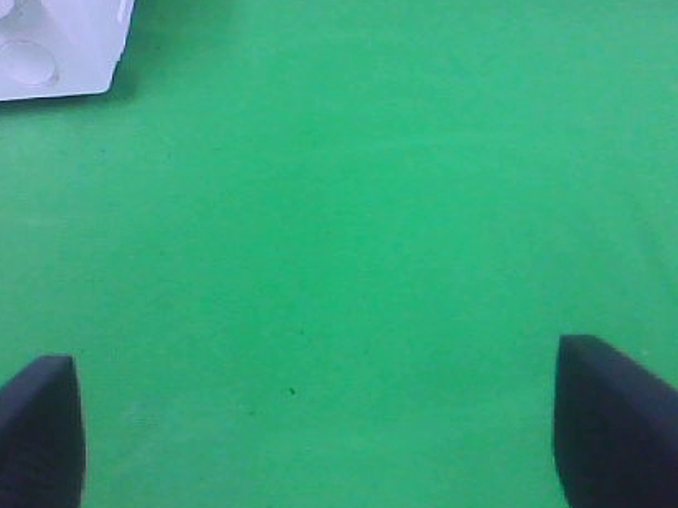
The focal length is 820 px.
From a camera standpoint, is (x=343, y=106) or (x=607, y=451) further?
(x=343, y=106)

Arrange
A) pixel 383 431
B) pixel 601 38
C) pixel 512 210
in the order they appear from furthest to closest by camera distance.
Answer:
pixel 601 38 → pixel 512 210 → pixel 383 431

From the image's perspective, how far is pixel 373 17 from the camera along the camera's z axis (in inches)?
22.76

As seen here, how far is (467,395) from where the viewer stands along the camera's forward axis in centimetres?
39.7

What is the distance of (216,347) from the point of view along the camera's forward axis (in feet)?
1.373

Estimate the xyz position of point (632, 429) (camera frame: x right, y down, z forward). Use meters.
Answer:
(0.034, 0.020, 0.100)

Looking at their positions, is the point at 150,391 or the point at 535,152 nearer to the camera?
the point at 150,391

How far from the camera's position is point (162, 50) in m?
0.565

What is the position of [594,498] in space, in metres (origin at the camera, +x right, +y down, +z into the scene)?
(0.033, 0.032, 0.113)

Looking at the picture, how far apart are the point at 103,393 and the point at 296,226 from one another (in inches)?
5.34

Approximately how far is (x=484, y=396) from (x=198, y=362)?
0.139 metres

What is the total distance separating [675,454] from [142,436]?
0.332 metres

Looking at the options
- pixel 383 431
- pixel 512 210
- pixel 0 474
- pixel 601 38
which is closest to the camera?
pixel 0 474

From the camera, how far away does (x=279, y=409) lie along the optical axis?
1.299 feet

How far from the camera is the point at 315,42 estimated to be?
1.851ft

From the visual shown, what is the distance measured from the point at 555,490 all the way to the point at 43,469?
304mm

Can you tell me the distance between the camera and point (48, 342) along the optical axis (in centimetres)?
42.5

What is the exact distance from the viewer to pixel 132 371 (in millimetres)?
412

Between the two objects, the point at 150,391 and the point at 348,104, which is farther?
the point at 348,104

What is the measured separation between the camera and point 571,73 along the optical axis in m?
0.531

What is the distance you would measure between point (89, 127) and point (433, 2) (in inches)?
10.14

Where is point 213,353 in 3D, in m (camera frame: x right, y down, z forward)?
(-0.063, 0.050, 0.416)

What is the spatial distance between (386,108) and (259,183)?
0.099 meters
